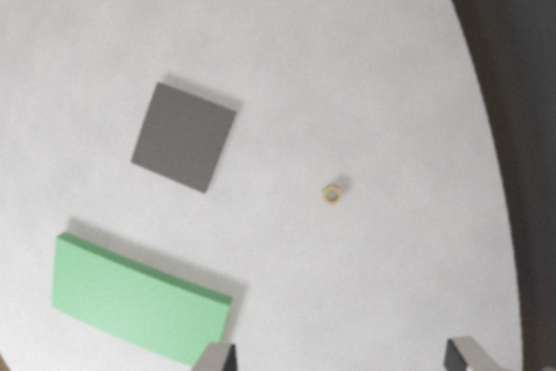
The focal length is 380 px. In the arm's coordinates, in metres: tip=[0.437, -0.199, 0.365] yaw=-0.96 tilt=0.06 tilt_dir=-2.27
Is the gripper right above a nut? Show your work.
Nut: pixel (338, 194)
Going straight down, the gripper lands at: (316, 185)
Error right in the picture ~ 0.023 m
Error up in the picture ~ -0.007 m
Picture right, in the arm's axes = (cos(yaw), sin(yaw)) = (cos(-0.96), sin(-0.96)) = (0.574, -0.819)
Picture up, in the arm's axes = (-sin(yaw), cos(yaw)) = (0.819, 0.574)
Move = error right * picture right + error up * picture up = 0.023 * (0.574, -0.819) + (-0.007) * (0.819, 0.574) = (0.007, -0.023) m
New position = tip + move = (0.437, -0.199) + (0.007, -0.023) = (0.444, -0.222) m
Distance to move = sqrt(0.007**2 + (-0.023)**2) = 0.024 m
Lined up (within 0.02 m)? 0.024 >= 0.02, so no
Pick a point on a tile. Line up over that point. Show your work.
Tile: pixel (181, 136)
Going straight down, the gripper lands at: (316, 185)
Error right in the picture ~ -0.143 m
Error up in the picture ~ 0.057 m
Picture right, in the arm's axes = (cos(yaw), sin(yaw)) = (cos(-0.96), sin(-0.96)) = (0.574, -0.819)
Picture up, in the arm's axes = (-sin(yaw), cos(yaw)) = (0.819, 0.574)
Move = error right * picture right + error up * picture up = -0.143 * (0.574, -0.819) + 0.057 * (0.819, 0.574) = (-0.035, 0.150) m
New position = tip + move = (0.437, -0.199) + (-0.035, 0.150) = (0.402, -0.049) m
Distance to move = sqrt((-0.035)**2 + 0.150**2) = 0.154 m
Lined up already (within 0.02 m)? 0.154 >= 0.02, so no
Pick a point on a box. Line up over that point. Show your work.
Box: pixel (136, 300)
Going straight down, the gripper lands at: (316, 185)
Error right in the picture ~ -0.216 m
Error up in the picture ~ -0.131 m
Picture right, in the arm's axes = (cos(yaw), sin(yaw)) = (cos(-0.96), sin(-0.96)) = (0.574, -0.819)
Picture up, in the arm's axes = (-sin(yaw), cos(yaw)) = (0.819, 0.574)
Move = error right * picture right + error up * picture up = -0.216 * (0.574, -0.819) + (-0.131) * (0.819, 0.574) = (-0.231, 0.102) m
New position = tip + move = (0.437, -0.199) + (-0.231, 0.102) = (0.206, -0.097) m
Distance to move = sqrt((-0.231)**2 + 0.102**2) = 0.253 m
Lined up already (within 0.02 m)? 0.253 >= 0.02, so no
